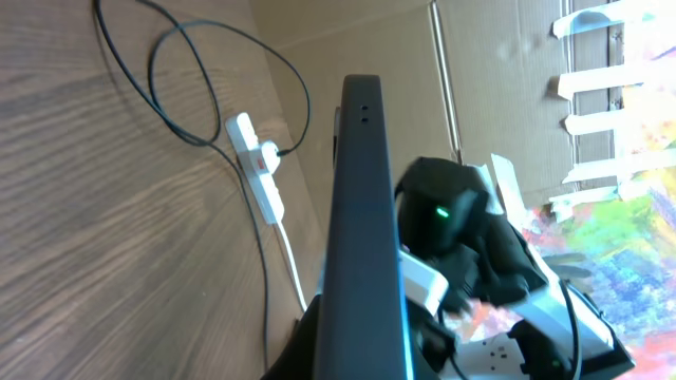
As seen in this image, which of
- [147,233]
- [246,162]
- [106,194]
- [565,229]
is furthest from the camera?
[565,229]

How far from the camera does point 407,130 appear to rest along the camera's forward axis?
952 millimetres

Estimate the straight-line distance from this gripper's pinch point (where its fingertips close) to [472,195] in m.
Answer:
0.204

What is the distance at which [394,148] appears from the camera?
3.186 ft

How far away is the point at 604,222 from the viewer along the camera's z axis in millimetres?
997

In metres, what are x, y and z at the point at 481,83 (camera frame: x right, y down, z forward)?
(0.373, -0.281, 0.897)

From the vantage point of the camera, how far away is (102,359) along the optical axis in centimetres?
26.4

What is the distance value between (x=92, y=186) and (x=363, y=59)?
2.482 ft

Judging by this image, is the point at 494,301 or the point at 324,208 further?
the point at 324,208

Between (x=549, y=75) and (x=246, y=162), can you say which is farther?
(x=549, y=75)

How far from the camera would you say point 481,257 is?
0.995ft

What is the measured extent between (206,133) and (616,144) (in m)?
1.035

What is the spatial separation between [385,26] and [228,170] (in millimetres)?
588

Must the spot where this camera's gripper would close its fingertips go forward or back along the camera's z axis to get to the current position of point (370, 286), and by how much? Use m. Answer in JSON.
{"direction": "back", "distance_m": 0.027}

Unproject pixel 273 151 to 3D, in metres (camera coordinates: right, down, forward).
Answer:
(-0.116, -0.069, 0.606)

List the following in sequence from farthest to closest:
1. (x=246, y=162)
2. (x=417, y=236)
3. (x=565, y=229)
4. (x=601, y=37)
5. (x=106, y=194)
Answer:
(x=565, y=229) → (x=601, y=37) → (x=246, y=162) → (x=106, y=194) → (x=417, y=236)

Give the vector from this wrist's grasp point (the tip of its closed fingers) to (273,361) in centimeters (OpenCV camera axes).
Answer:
(-10.3, 23.7, 44.5)

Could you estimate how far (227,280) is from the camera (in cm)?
46.6

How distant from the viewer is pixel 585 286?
1069mm

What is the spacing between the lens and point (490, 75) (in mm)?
888

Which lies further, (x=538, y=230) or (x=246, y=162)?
(x=538, y=230)

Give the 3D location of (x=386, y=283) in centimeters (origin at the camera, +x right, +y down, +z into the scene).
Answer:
(0.9, 1.9, 6.9)

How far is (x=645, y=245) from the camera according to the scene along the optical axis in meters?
1.017

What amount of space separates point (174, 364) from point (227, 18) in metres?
0.645

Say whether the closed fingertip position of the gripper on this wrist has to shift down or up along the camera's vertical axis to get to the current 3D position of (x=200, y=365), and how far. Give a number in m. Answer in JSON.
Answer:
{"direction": "down", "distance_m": 0.157}

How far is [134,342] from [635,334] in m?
1.465

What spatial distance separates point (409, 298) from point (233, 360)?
335 mm
